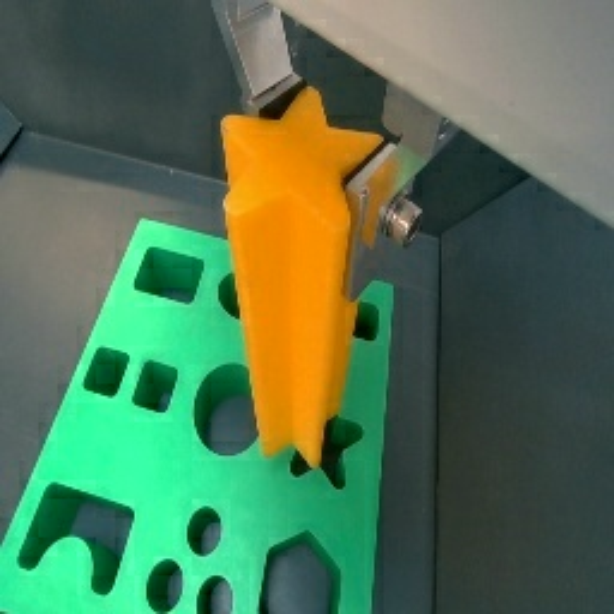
[request] Is point x=329, y=456 further away from the camera than point x=344, y=94? Yes or no?
[reply] No.
[request] From the camera, how far is point x=89, y=358?
[reply] Roughly 282 millimeters.
[request] How much is the distance from point x=339, y=444 to point x=344, y=94?
[reply] Roughly 239 millimeters.
[request] Straight-line distance, point x=89, y=358 to point x=329, y=456?
[reply] Roughly 193 millimeters.
[request] Distance of point x=516, y=473 from the lens?
[reply] Roughly 262 millimeters.
